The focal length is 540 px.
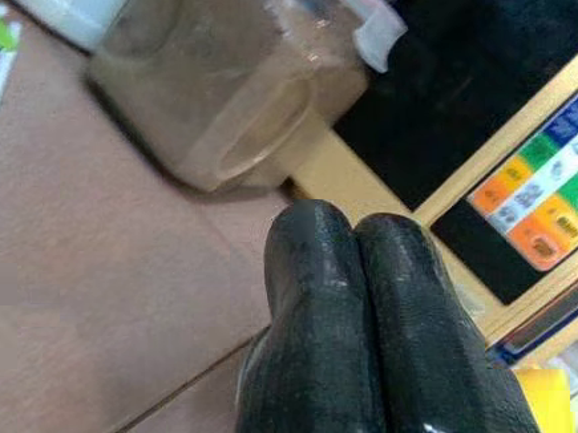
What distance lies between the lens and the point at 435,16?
0.322 m

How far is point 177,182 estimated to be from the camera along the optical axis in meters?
0.303

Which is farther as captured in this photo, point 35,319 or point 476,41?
point 476,41

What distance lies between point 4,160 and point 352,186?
0.206m

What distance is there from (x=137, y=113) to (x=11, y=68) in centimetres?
6.2

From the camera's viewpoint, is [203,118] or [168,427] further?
[203,118]

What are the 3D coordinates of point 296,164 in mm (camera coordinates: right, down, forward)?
(5, -34, 351)

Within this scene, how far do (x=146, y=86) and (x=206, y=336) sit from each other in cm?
13.7

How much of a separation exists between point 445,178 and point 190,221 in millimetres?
159

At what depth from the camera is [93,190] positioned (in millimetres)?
246

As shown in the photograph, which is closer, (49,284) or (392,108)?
(49,284)

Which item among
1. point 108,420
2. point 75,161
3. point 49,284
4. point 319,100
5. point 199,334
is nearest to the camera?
point 108,420

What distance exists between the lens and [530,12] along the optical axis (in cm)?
30.2

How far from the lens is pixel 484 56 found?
0.314 meters

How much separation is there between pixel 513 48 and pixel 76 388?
0.285 m

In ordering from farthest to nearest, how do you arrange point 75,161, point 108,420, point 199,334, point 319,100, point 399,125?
point 399,125, point 319,100, point 75,161, point 199,334, point 108,420

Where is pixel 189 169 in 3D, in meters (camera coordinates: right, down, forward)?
(-0.052, -0.025, 0.283)

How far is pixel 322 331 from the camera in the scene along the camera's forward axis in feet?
0.206

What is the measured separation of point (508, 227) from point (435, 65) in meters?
0.110

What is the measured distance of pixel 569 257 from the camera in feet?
1.033

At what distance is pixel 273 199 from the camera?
1.217ft

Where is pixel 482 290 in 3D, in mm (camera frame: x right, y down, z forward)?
(124, 47, 335)

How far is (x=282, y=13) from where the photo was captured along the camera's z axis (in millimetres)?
253
